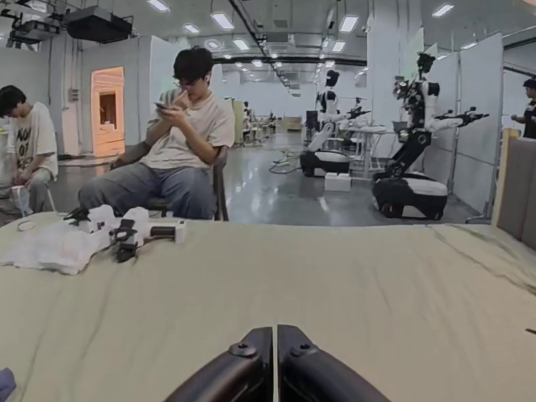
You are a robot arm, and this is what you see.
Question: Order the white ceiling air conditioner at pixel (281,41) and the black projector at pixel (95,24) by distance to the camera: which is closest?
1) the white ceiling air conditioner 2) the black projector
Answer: 2

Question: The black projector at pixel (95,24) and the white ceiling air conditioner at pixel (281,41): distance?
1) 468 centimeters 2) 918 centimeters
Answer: 1

